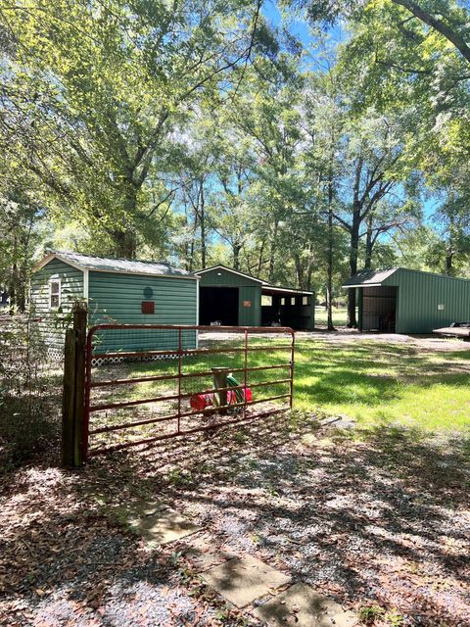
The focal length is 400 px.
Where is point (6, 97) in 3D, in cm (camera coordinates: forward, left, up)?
(611, 352, 332)

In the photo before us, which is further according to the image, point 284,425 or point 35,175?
point 35,175

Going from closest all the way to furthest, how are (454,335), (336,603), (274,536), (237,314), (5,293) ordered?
(336,603) → (274,536) → (5,293) → (454,335) → (237,314)

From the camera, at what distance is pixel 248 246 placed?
34.9m

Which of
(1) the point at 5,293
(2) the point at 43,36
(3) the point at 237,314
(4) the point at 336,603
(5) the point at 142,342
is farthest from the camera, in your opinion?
(3) the point at 237,314

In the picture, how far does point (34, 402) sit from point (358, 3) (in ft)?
36.0

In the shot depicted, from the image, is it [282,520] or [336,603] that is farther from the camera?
[282,520]

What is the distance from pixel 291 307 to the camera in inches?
1004

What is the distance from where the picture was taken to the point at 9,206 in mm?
7977

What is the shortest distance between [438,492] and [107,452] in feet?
9.65

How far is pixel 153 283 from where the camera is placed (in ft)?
37.9

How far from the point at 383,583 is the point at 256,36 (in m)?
10.5

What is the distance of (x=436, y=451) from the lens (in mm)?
4312

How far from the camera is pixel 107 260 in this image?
37.7ft

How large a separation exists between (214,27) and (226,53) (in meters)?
1.76

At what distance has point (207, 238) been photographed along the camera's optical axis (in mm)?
35875

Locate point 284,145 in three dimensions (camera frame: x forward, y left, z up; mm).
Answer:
(31141, -3873, 13151)

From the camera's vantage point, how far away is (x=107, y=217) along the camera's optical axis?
8.62m

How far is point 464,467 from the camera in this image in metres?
3.84

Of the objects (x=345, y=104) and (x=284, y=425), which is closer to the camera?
(x=284, y=425)

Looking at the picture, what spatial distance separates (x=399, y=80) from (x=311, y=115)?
17171 mm

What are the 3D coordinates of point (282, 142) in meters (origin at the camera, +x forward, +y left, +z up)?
(31.05, -3.71, 13.34)

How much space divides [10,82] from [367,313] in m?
20.6
